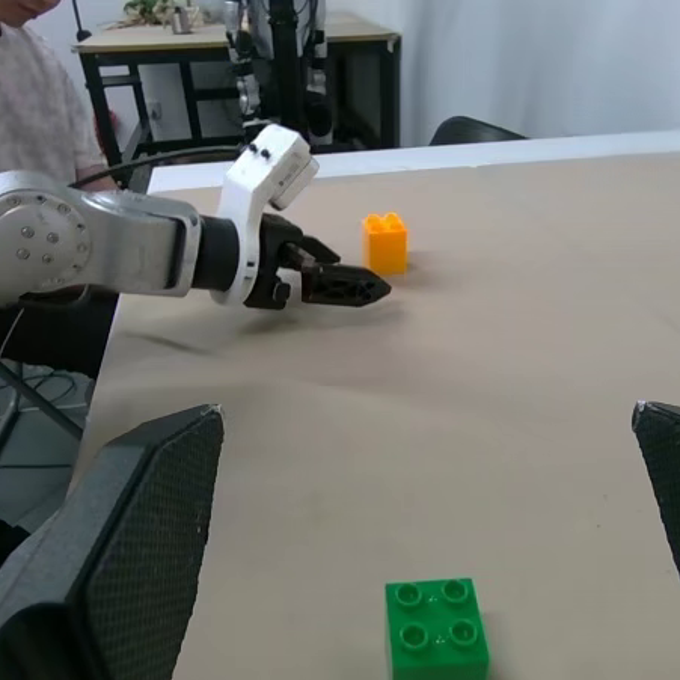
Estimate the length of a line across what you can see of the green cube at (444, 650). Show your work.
Real size ≈ 3.1 cm
Opposite edges: (389, 653), (487, 648)
Size in the image = √((487 − 389)² + (653 − 648)²) = 98 px
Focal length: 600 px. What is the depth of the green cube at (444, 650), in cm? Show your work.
Depth = focal length × real size / size in the image = 600 × 3.1 / 98 = 19.0 cm
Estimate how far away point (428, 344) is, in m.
0.398
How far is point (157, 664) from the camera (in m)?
0.071
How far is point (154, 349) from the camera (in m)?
0.401
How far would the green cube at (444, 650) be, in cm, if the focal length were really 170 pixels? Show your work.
Depth = focal length × real size / size in the image = 170 × 3.1 / 98 = 5.4 cm
